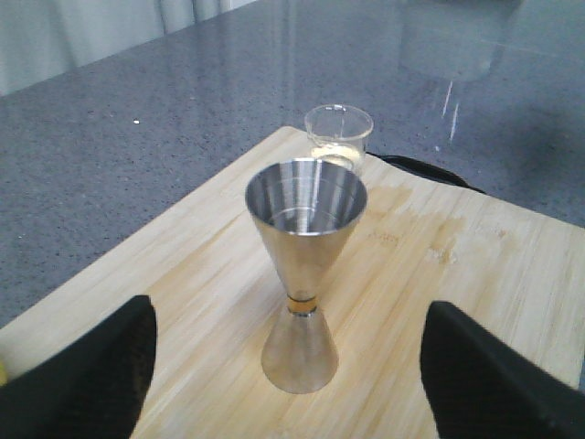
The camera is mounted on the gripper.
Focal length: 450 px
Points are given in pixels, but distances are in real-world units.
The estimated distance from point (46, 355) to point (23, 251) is 11.5 centimetres.
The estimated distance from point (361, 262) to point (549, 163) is 25.0 centimetres.
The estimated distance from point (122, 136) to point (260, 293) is 25.8 centimetres.
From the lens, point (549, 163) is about 43.4 centimetres away.
